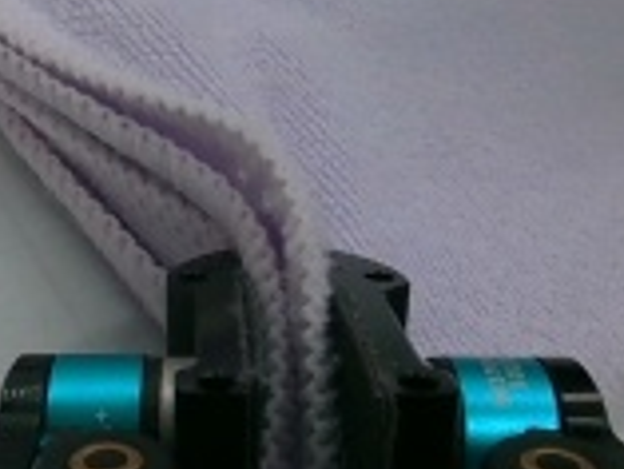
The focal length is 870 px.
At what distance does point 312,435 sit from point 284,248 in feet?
0.07

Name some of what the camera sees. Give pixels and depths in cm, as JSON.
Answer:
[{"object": "towel", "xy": [546, 49], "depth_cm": 19.4}]

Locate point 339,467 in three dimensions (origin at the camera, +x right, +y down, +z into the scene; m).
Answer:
(0.003, 0.024, 0.088)

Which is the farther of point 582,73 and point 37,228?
point 582,73

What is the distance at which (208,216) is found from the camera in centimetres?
10.7

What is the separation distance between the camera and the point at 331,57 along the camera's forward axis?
167 mm

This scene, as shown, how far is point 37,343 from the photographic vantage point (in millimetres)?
108

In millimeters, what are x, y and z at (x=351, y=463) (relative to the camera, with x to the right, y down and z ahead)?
(4, 22, 84)

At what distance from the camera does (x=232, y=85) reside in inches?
5.65

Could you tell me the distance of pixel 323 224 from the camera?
0.423ft

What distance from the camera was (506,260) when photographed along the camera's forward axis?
142mm

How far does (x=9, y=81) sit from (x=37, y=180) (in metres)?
0.01

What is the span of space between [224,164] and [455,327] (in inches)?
1.67

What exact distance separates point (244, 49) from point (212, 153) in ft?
0.18

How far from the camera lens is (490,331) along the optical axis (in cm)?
12.7

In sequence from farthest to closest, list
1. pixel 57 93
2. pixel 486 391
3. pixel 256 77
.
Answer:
pixel 256 77, pixel 57 93, pixel 486 391

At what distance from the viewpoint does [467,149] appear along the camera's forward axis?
163 mm
